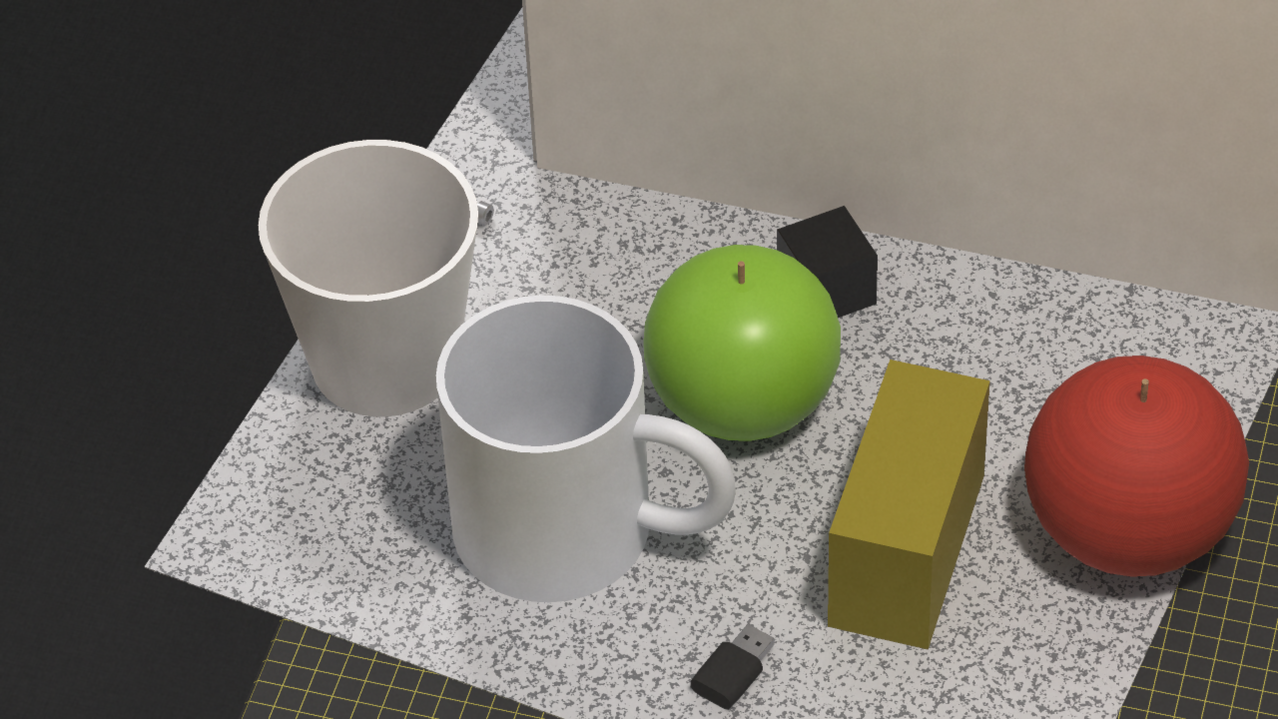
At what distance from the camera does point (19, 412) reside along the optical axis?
8.231 feet

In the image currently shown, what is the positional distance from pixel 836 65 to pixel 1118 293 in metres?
0.150

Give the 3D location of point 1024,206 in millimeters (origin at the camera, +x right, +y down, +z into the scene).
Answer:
(152, -60, 1530)

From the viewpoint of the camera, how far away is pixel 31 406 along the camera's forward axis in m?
2.512

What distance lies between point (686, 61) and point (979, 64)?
0.120 meters

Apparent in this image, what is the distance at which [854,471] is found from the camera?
1415 millimetres

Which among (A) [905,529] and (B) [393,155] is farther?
(B) [393,155]

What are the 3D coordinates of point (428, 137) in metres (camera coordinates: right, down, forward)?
(-0.144, -0.152, 2.660)

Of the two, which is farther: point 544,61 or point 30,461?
point 30,461

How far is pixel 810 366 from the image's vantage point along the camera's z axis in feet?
4.784

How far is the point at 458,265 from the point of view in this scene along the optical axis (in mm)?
1456

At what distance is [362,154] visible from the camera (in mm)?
1496

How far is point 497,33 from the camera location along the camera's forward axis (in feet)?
8.936

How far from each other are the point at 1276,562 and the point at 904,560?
15.5 centimetres

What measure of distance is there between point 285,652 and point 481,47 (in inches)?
51.84

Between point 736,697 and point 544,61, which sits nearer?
point 736,697

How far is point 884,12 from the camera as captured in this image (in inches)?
57.99
